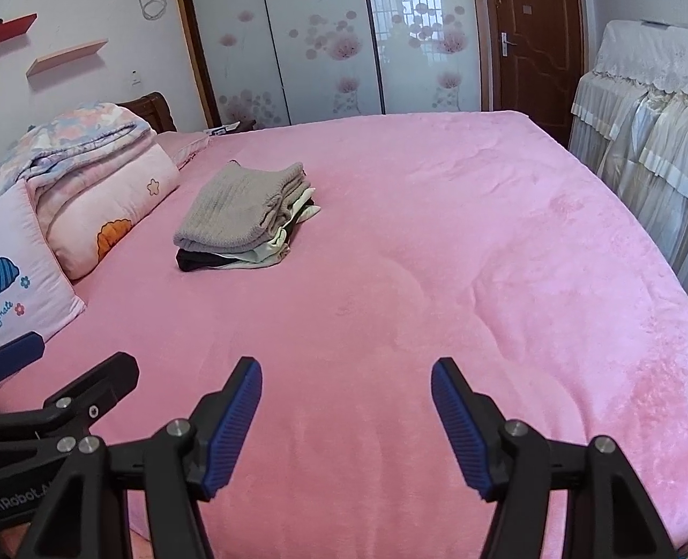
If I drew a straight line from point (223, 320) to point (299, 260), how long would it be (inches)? approx. 7.5 in
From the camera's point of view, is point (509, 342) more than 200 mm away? yes
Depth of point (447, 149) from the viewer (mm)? approx. 1013 mm
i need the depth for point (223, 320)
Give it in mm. approx. 533 mm
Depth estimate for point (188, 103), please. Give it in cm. approx. 203.7 cm
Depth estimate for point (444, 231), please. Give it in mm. approx. 635 mm
